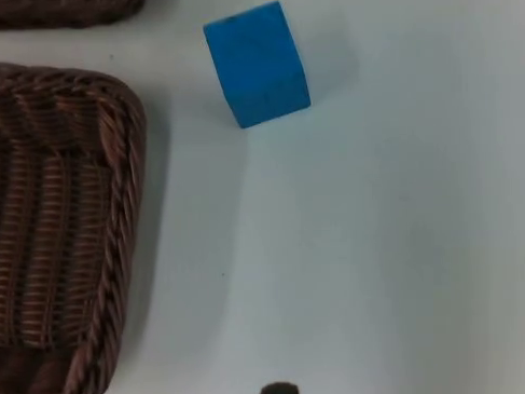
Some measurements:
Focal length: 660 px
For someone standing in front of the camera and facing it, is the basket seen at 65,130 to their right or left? right
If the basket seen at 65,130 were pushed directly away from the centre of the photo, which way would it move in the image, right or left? left
